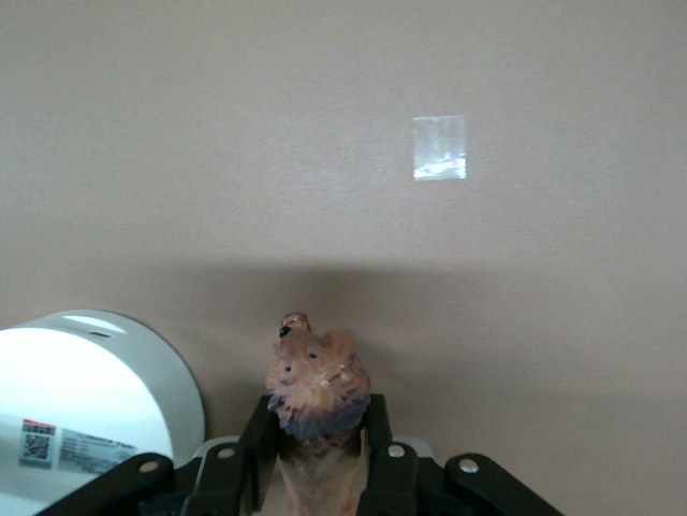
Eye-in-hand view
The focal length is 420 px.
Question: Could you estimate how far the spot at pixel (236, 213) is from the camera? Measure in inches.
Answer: Close to 7.9 in.

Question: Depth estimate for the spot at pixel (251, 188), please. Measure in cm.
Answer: About 20.0 cm.

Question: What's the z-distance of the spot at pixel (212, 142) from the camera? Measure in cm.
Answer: Depth: 19.8 cm.

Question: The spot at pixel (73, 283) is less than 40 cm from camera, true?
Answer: yes

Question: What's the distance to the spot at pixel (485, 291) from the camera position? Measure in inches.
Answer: About 8.0 in from the camera.

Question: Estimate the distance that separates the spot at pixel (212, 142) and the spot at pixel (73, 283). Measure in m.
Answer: It comes to 0.099 m.

